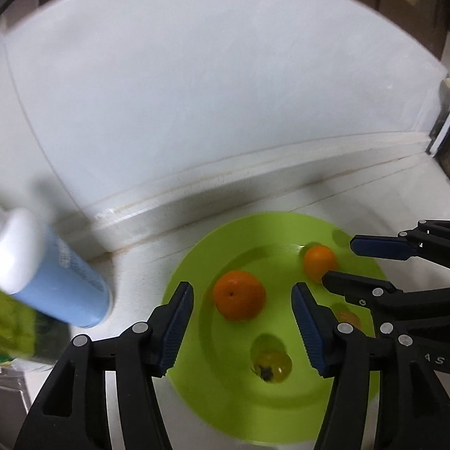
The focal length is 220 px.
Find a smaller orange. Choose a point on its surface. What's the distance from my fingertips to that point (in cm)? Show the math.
Where the fingertips would meet: at (241, 287), depth: about 13.1 cm
Smaller orange: at (319, 260), depth: about 18.3 cm
Forward = object depth - fingertip depth = 18.3 - 13.1 = 5.2 cm
Right of the fingertips: about 6.9 cm
Down from the fingertips: about -0.9 cm
Distance = sqrt(forward^2 + right^2 + down^2) = sqrt(5.2^2 + 6.9^2 + (-0.9)^2) = 8.7 cm
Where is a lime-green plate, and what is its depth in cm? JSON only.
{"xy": [212, 374], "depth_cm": 14.4}
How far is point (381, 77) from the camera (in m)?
0.184
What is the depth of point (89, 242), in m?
0.185
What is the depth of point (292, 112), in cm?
19.3
